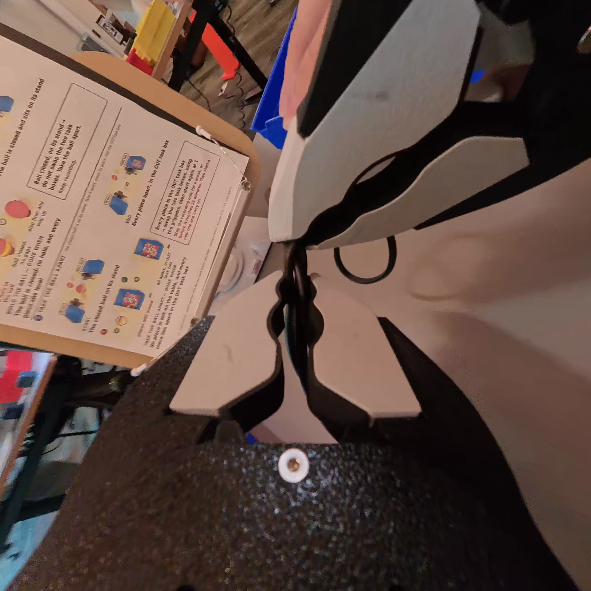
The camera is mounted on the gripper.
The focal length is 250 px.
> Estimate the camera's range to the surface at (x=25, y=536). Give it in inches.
109.0 inches.
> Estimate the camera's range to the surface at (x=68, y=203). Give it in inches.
10.8 inches.
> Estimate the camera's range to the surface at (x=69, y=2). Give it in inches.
178.3 inches.
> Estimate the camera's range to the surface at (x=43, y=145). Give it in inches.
10.5 inches.
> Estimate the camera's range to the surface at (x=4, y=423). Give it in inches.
54.8 inches.
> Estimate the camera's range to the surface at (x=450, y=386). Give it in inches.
2.7 inches.
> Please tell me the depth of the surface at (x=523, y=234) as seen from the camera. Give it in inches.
It's roughly 8.5 inches from the lens.
